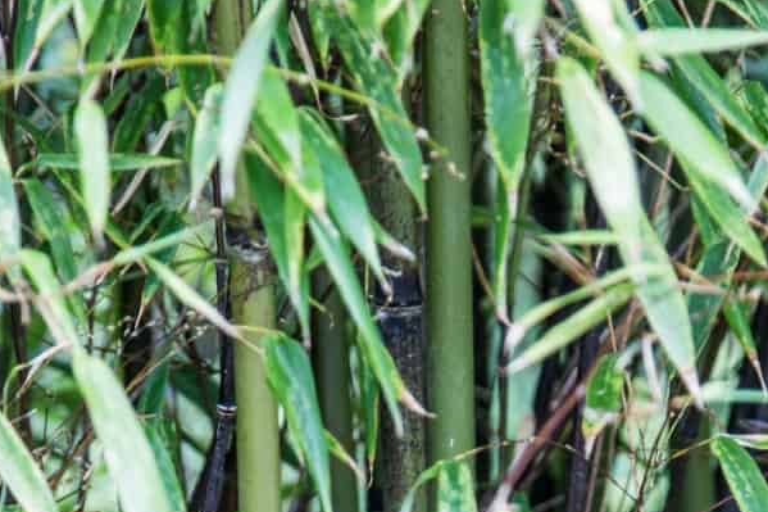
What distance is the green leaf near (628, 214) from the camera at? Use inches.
I'd estimate 30.6in.
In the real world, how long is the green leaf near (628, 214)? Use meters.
0.119m end to end.
